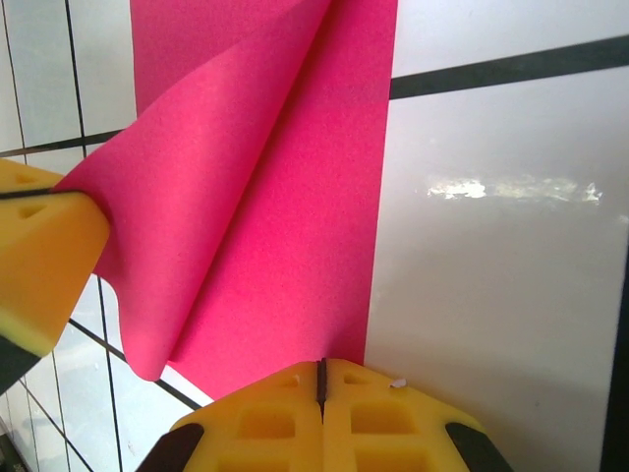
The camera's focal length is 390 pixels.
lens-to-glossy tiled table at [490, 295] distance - 6.7cm
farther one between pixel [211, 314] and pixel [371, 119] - pixel [211, 314]
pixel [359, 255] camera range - 8.4cm
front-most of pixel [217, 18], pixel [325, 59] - pixel [325, 59]
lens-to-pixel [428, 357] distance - 7.7cm
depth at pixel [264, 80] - 7.9cm
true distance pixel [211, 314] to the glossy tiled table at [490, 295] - 8.5cm
